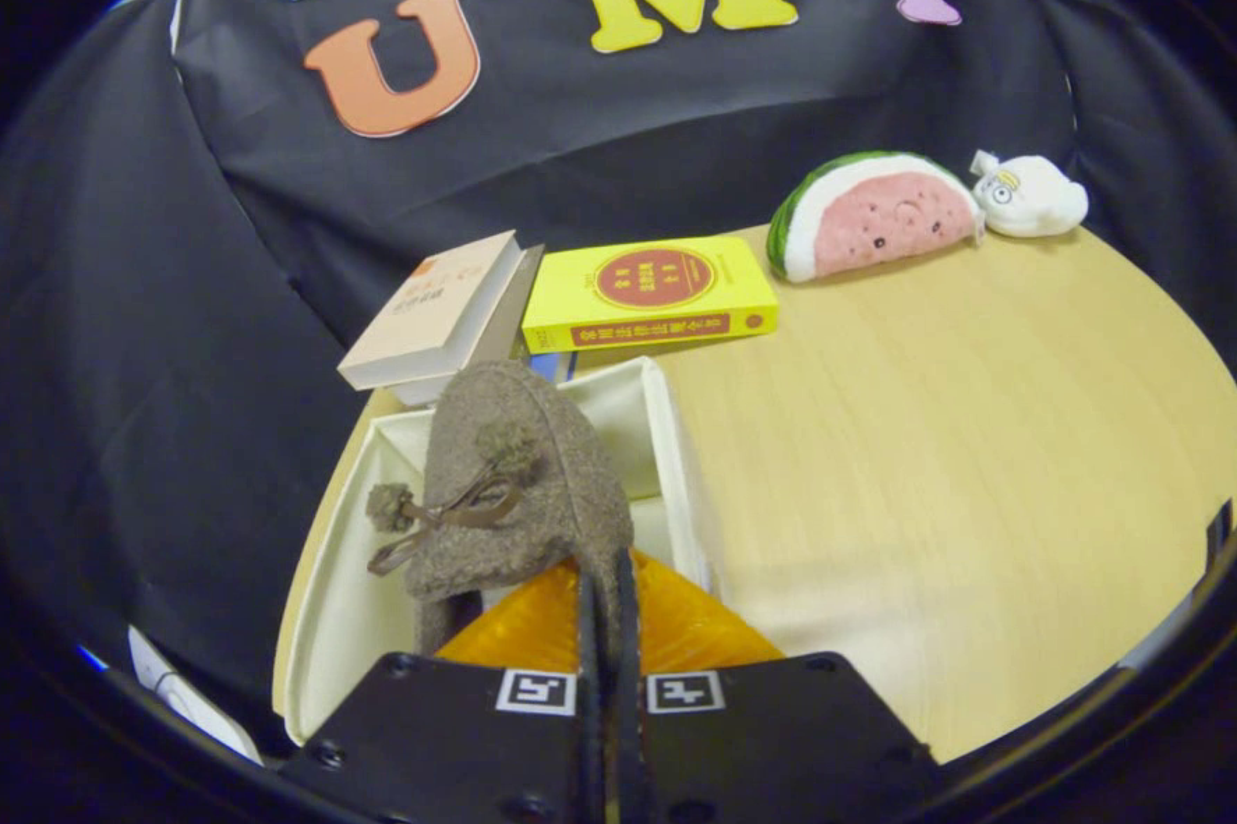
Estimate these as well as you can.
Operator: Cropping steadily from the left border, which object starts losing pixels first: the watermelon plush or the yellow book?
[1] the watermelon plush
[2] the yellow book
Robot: [2] the yellow book
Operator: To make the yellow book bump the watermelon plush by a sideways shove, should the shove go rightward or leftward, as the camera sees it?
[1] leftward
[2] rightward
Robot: [2] rightward
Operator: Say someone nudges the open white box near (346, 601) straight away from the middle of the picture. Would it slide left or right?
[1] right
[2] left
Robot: [2] left
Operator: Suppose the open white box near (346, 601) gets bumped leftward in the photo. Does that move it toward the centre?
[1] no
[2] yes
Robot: [1] no
